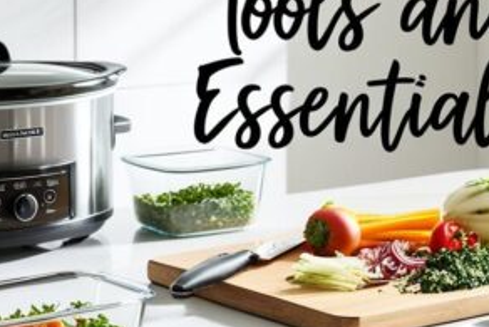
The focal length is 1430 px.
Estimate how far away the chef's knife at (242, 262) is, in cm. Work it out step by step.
Opposite edges: (169, 292), (301, 236)
True size across the view ≈ 17.7 cm
Size in pixels = √((301 - 169)² + (292 - 236)²) = 143 px
Distance from the camera = focal length · true size / size in pixels = 1430 · 17.7 / 143 = 177.0 cm
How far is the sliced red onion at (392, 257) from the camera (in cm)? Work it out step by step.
Opposite edges: (360, 260), (426, 250)
True size across the view ≈ 8.5 cm
Size in pixels = √((426 - 360)² + (260 - 250)²) = 67 px
Distance from the camera = focal length · true size / size in pixels = 1430 · 8.5 / 67 = 181.4 cm
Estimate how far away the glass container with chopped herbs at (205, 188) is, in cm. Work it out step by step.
Opposite edges: (127, 175), (270, 161)
True size across the view ≈ 21.0 cm
Size in pixels = √((270 - 127)² + (175 - 161)²) = 144 px
Distance from the camera = focal length · true size / size in pixels = 1430 · 21.0 / 144 = 208.5 cm
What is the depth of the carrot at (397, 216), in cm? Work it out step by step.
Opposite edges: (356, 217), (440, 214)
True size across the view ≈ 11.8 cm
Size in pixels = √((440 - 356)² + (217 - 214)²) = 84 px
Distance from the camera = focal length · true size / size in pixels = 1430 · 11.8 / 84 = 200.9 cm
